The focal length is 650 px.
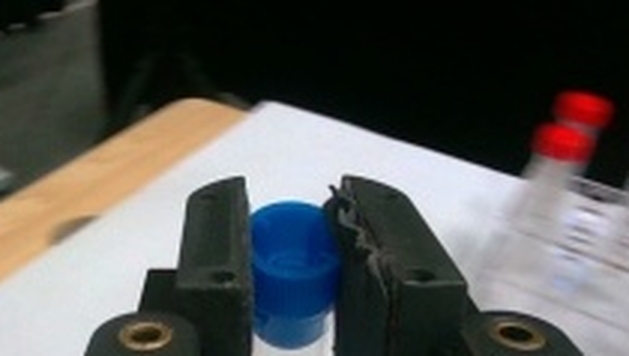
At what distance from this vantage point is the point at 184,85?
1.57 metres

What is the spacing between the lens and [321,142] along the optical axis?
593 mm

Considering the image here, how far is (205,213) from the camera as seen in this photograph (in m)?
0.09

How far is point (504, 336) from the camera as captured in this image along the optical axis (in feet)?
0.24

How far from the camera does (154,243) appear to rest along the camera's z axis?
1.462ft

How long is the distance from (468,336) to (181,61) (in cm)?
153.8

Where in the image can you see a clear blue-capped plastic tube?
[289,348]

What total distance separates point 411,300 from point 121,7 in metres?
1.51

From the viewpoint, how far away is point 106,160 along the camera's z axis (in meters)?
0.57

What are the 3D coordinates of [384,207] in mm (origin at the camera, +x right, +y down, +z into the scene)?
(10, 4, 94)

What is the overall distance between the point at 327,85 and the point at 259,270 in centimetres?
125.1

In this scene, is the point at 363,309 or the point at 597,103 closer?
the point at 363,309

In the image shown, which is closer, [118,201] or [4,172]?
[118,201]

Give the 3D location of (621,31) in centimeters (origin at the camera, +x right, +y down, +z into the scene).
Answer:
(42.0, -20.2, 97.4)

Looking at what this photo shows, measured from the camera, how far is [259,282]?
91 millimetres

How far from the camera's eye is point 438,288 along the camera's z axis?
7.4cm

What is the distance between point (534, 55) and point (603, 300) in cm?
73.8
